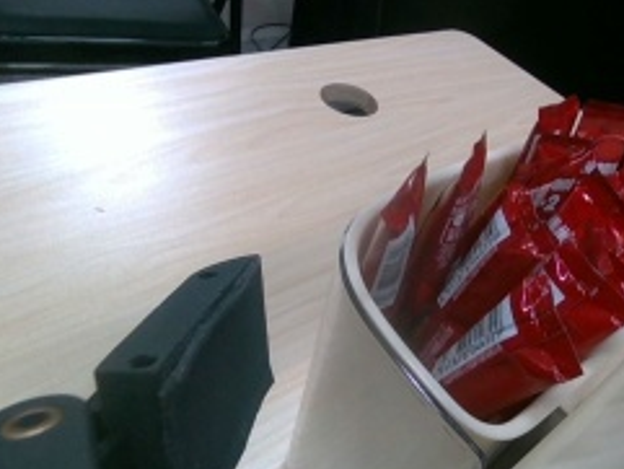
> In terms of distance from the camera, does the spot at pixel column 27, row 193 exceed the spot at pixel column 392, row 161?
No
> Tell me the distance from the viewpoint to the spot at pixel column 115, row 275. Give it in centimeters.
30.3
> whats closer to the camera the spot at pixel column 565, row 22 or the spot at pixel column 156, row 252
spot at pixel column 156, row 252
